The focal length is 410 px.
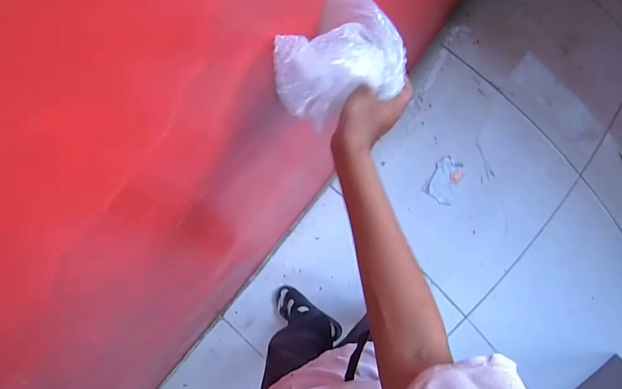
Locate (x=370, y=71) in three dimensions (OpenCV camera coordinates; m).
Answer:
(0.070, -0.133, 0.433)

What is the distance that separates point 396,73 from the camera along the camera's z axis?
45.3 centimetres

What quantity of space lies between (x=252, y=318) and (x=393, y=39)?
3.712 ft

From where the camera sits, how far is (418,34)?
1.022 metres

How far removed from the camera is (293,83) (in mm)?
411

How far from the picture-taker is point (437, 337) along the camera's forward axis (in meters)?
0.349

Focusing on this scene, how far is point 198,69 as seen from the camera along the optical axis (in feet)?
1.207

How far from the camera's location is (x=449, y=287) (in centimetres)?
119.9

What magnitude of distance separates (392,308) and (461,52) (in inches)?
42.02

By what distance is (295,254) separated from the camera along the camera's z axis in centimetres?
130.9

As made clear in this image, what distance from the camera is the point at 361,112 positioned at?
44.1 centimetres

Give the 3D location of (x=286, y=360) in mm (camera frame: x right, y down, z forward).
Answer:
(-39, 309, 729)

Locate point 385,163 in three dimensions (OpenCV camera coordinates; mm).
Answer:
(231, -100, 1248)

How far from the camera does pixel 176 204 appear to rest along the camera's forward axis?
50.0 centimetres

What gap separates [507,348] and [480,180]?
534mm

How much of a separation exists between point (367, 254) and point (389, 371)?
0.375 feet
